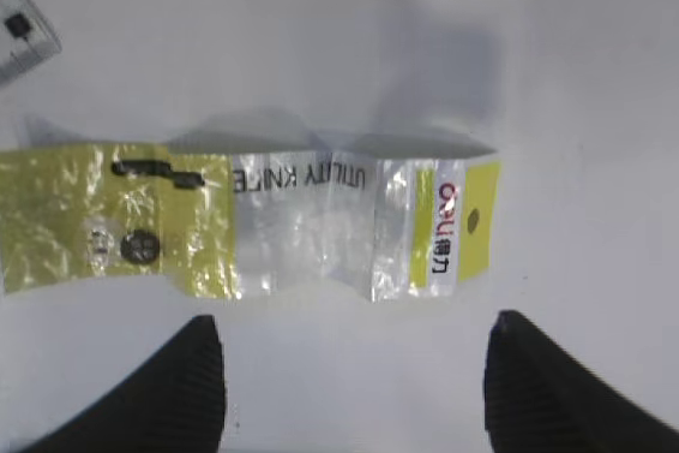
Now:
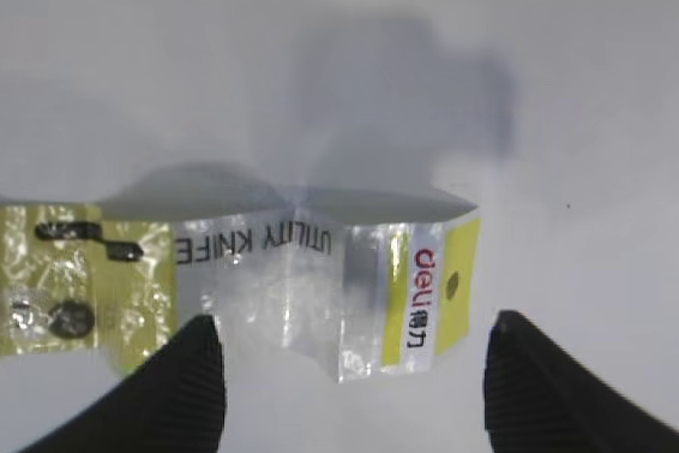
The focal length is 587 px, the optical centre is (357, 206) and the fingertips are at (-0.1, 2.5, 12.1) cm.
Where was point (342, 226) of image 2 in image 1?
[374, 163]
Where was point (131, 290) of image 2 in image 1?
[194, 215]
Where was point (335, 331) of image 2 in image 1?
[368, 259]
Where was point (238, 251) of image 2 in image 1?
[284, 185]
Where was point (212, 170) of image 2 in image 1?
[263, 114]
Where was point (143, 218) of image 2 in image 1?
[204, 152]
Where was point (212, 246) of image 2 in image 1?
[263, 179]
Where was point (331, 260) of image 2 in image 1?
[365, 194]
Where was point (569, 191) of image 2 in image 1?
[580, 137]
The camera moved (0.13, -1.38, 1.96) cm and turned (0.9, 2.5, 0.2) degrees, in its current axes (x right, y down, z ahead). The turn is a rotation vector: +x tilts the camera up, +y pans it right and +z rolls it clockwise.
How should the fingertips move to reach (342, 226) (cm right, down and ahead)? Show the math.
Match in image 1: (374, 163)
Lens distortion: small
Without the rotation = (374, 163) rotated by (-0.9, -2.5, -0.2) degrees = (348, 172)
Shift in y = 172 − 226 = -54 px
Pixels from centre = 172 − 206 = -34 px
Depth = (focal length × move down − pixels from centre × move ahead) / shift = (587 × (-1.38) − (-34) × 1.96) / (-54) = (-810.06 − (-66.64)) / (-54) = -743.42 / (-54) = 13.8 cm
Right of the camera = (x − centre x) × depth / focal length = (342 − 357) × 13.8 / 587 = -0.4 cm
Down from the camera = (y − centre y) × depth / focal length = (226 − 206) × 13.8 / 587 = 0.5 cm
Offset = (right, down, depth) − fingertips = (-0.4, 0.5, 13.8) − (-0.1, 2.5, 12.1) = (-0.3, -2.0, 1.7) cm
Is that point where the fingertips would close? no
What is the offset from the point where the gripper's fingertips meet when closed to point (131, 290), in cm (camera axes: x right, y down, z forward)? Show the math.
Match in image 1: (194, 215)
Lens distortion: small
Without the rotation = (194, 215) rotated by (-0.9, -2.5, -0.2) degrees = (166, 225)
Shift in y = 225 − 290 = -65 px
Pixels from centre = 225 − 206 = 19 px
Depth = (focal length × move down − pixels from centre × move ahead) / shift = (587 × (-1.38) − 19 × 1.96) / (-65) = (-810.06 − 37.24) / (-65) = -847.3 / (-65) = 13.0 cm
Right of the camera = (x − centre x) × depth / focal length = (131 − 357) × 13.0 / 587 = -5.0 cm
Down from the camera = (y − centre y) × depth / focal length = (290 − 206) × 13.0 / 587 = 1.9 cm
Offset = (right, down, depth) − fingertips = (-5.0, 1.9, 13.0) − (-0.1, 2.5, 12.1) = (-4.9, -0.6, 0.9) cm
Is that point where the fingertips would close? maybe
